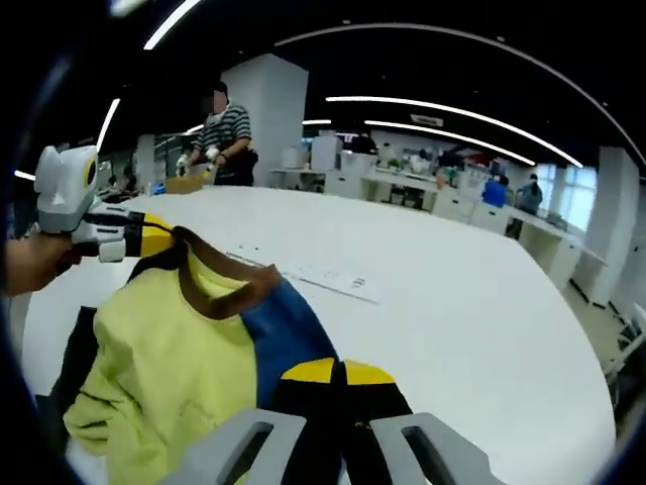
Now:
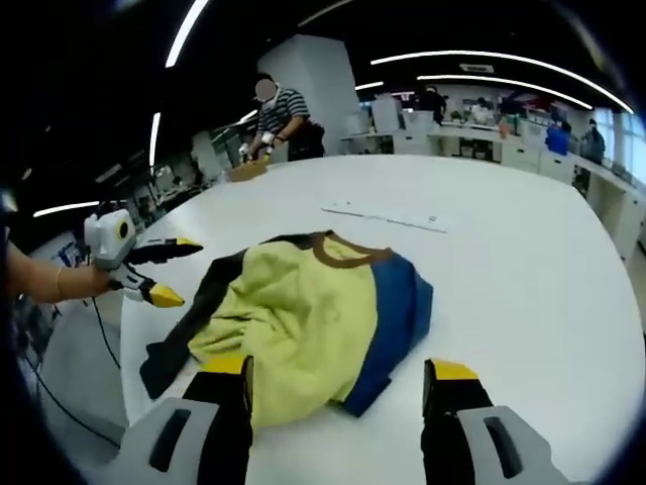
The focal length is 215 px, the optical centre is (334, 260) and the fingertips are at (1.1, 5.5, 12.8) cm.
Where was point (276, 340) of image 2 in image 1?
[144, 457]
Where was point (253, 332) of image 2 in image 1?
[117, 437]
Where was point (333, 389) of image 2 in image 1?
out of view
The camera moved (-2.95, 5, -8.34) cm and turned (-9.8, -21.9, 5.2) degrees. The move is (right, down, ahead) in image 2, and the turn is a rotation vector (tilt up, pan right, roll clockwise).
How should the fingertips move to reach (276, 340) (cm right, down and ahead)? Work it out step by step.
In image 1: (144, 457)
Lens distortion: too large to triangulate
Estimated depth ≈ 19.3 cm
Right of the camera ≈ -5.7 cm
Down from the camera ≈ 7.7 cm
From the fingertips = (right, down, depth) - fingertips = (-5.7, 7.7, 19.3) - (1.1, 5.5, 12.8) = (-6.8, 2.2, 6.5) cm
Between the fingers? no
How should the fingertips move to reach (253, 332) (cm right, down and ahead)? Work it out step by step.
In image 1: (117, 437)
Lens distortion: too large to triangulate
Estimated depth ≈ 20.3 cm
Right of the camera ≈ -8.4 cm
Down from the camera ≈ 7.5 cm
From the fingertips = (right, down, depth) - fingertips = (-8.4, 7.5, 20.3) - (1.1, 5.5, 12.8) = (-9.5, 2.0, 7.5) cm
Between the fingers? no
